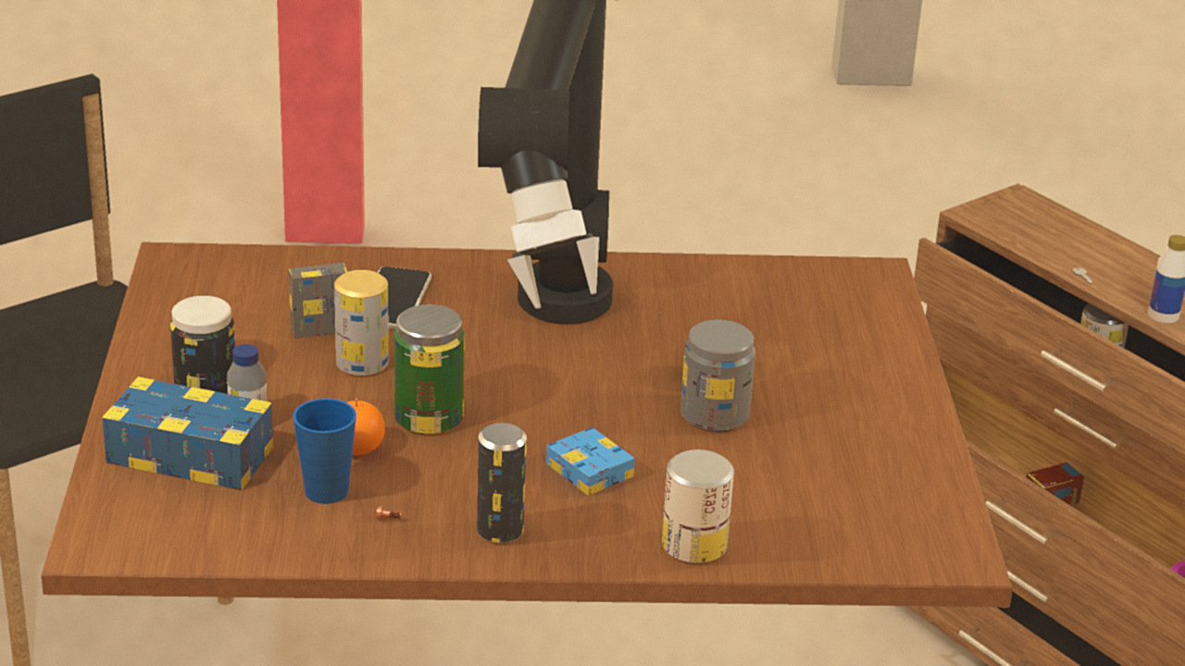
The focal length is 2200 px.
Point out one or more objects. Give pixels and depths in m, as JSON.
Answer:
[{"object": "box", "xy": [590, 461], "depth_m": 2.584}, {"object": "jar", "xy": [202, 343], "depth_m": 2.663}]

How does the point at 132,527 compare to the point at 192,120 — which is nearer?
the point at 132,527

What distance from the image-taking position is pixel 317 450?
8.164 ft

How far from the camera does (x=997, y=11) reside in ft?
20.735

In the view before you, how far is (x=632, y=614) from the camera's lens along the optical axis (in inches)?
151.94

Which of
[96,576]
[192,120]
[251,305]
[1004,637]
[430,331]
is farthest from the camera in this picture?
[192,120]

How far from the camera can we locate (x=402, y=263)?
9.941ft

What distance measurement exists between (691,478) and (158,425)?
62.5 cm

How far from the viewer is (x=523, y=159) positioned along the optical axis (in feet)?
8.462

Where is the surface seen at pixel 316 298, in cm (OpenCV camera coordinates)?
(-35.5, -4.5, 282.5)

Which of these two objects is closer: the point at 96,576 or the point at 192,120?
the point at 96,576

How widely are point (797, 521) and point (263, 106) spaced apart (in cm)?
330.7

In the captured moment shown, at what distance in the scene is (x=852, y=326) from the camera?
293.1 centimetres

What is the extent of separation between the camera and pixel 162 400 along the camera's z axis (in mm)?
2590

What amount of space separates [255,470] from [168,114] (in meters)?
3.088

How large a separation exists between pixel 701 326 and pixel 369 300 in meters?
0.410

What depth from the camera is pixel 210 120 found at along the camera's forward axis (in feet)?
18.014

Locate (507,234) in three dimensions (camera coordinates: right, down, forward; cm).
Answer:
(-19.4, -22.6, 504.3)
